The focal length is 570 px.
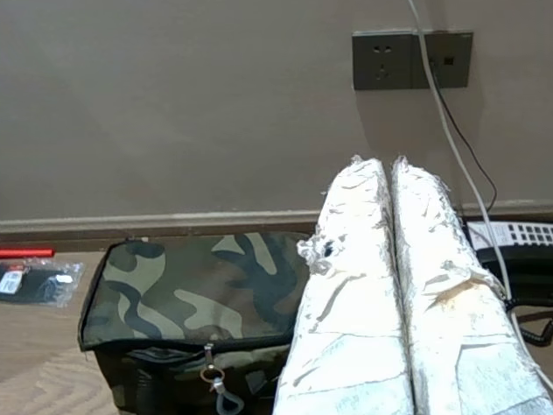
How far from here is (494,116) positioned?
2.882ft

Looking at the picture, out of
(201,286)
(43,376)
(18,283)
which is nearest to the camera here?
(201,286)

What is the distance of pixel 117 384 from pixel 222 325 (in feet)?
0.637

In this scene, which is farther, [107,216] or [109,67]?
[107,216]

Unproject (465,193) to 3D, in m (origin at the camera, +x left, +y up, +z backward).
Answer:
(-0.336, 0.025, -0.979)

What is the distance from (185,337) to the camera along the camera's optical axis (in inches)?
28.84

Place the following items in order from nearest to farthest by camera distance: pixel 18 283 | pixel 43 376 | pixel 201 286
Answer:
pixel 201 286 → pixel 43 376 → pixel 18 283

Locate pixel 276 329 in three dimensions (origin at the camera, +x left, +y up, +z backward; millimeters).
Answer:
(-2, -158, -733)

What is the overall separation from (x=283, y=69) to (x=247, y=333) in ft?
1.297

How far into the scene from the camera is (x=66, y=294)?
1.059 m

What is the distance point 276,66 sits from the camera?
0.862 meters

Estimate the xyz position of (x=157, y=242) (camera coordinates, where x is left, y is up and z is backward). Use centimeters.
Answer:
(17.2, -5.3, -86.2)

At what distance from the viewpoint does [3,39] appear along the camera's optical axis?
0.880m

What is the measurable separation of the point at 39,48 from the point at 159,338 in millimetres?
474

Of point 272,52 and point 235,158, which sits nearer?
point 272,52

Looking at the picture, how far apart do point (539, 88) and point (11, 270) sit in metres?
0.987

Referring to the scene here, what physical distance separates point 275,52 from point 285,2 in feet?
0.260

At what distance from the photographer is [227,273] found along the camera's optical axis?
2.619ft

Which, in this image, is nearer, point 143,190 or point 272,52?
point 272,52

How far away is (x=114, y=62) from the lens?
34.91 inches

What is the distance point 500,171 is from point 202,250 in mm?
520

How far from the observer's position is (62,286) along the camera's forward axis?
1073 millimetres

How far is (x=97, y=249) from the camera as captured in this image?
1.134 metres
